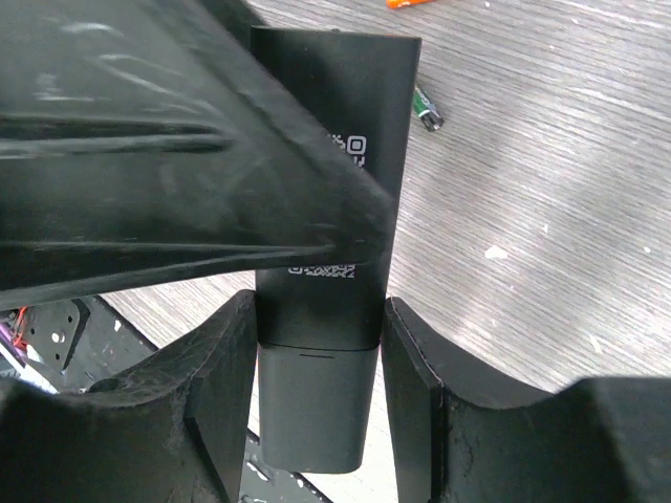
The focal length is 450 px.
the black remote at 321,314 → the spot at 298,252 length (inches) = 2.2
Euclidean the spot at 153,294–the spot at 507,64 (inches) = 11.5
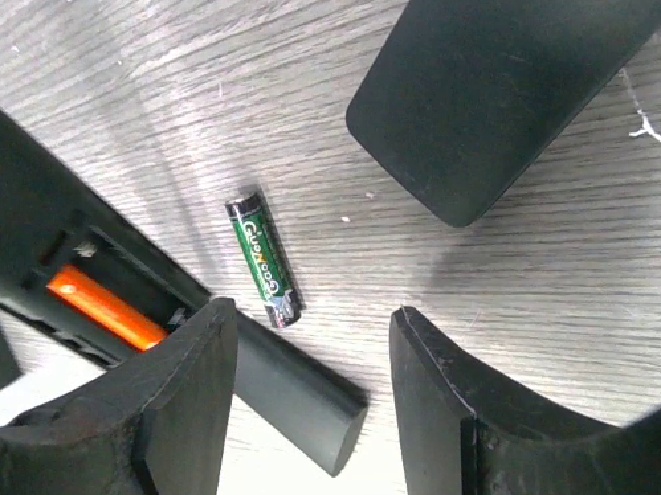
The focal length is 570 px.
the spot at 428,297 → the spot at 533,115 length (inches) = 2.5
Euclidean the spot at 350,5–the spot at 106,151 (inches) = 4.6
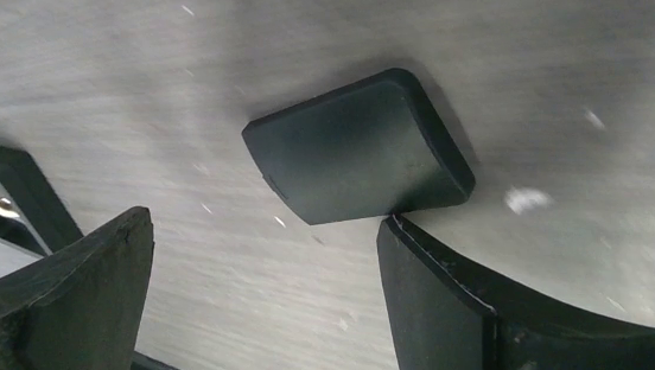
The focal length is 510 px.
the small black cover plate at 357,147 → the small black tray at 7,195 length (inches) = 7.9
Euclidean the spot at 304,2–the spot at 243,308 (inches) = 6.5
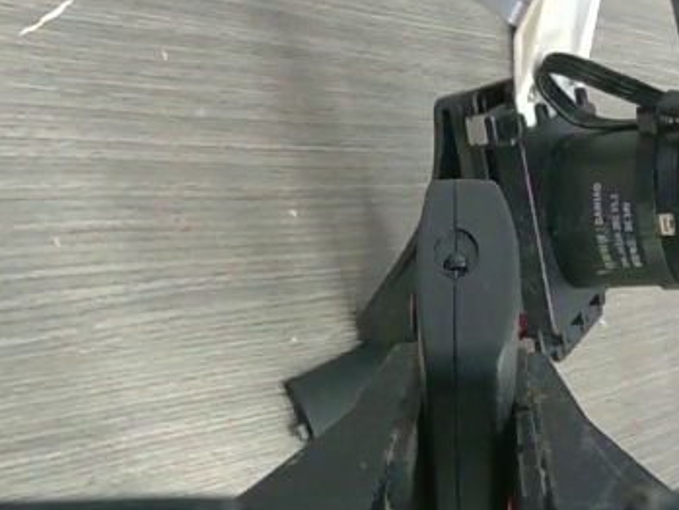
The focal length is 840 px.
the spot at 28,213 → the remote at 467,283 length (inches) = 8.8
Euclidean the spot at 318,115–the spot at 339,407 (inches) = 5.0
